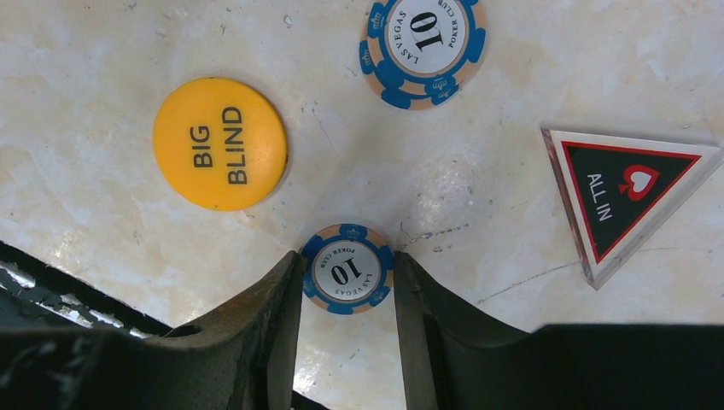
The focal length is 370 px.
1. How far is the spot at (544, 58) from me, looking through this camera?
The spot at (544, 58) sits about 13.1cm away.
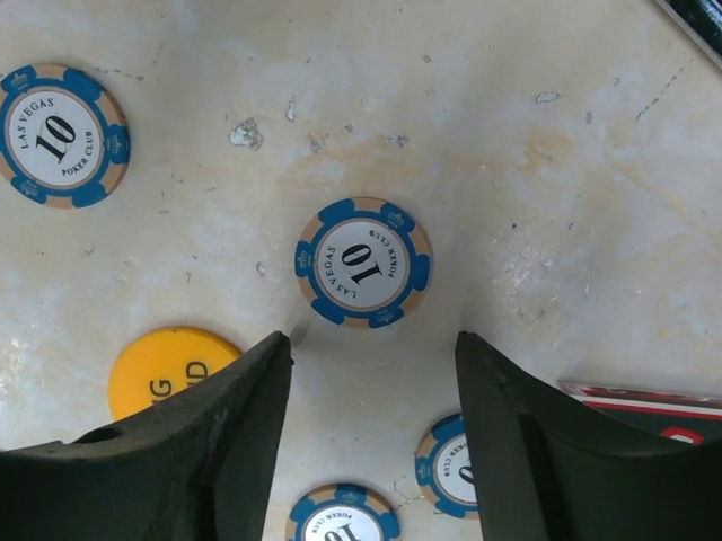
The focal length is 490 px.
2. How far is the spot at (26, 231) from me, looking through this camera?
The spot at (26, 231) sits about 15.2cm away.
